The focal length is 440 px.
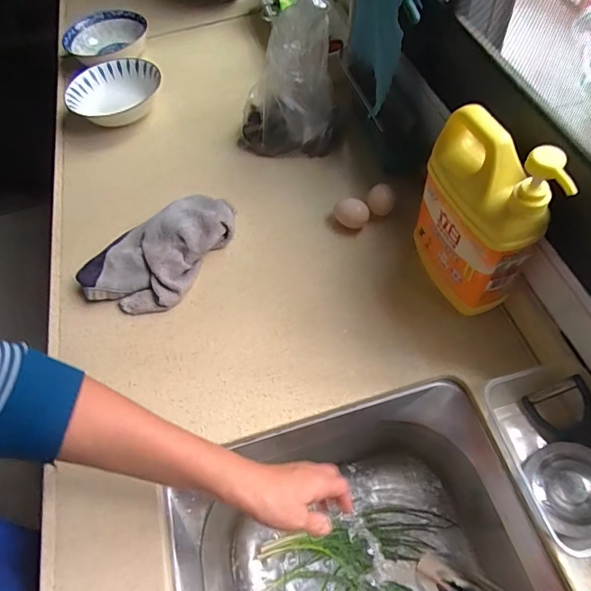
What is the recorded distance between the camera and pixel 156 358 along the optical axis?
58.6cm

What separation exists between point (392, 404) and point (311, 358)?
0.115 m

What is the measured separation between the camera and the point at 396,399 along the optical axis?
0.542 meters

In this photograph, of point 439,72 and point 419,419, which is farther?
point 439,72

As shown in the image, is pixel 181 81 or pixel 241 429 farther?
pixel 181 81

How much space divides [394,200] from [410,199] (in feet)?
0.083

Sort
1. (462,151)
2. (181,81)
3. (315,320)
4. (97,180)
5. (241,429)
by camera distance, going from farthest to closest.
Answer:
(181,81) → (97,180) → (315,320) → (241,429) → (462,151)

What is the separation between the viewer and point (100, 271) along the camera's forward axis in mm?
640

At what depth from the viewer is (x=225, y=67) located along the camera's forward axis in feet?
3.191

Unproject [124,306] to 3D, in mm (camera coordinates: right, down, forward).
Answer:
(-241, 15, 632)

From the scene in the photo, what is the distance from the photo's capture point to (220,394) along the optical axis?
55.1cm

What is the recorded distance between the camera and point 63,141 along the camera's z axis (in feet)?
2.842

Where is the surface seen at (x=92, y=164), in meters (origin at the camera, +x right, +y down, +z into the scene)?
(-0.395, -0.255, 0.879)

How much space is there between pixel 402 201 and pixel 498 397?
0.314 metres

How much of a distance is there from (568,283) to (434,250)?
152mm

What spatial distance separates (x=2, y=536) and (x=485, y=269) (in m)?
0.664

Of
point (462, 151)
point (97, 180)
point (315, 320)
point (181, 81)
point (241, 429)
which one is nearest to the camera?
point (462, 151)

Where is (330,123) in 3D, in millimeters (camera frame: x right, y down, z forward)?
(58, -285, 730)

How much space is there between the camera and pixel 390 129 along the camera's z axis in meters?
0.683

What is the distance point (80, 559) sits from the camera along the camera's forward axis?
0.467m

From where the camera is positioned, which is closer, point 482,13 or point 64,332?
point 482,13

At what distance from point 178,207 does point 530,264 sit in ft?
1.600

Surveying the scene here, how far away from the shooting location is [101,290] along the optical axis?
0.628m
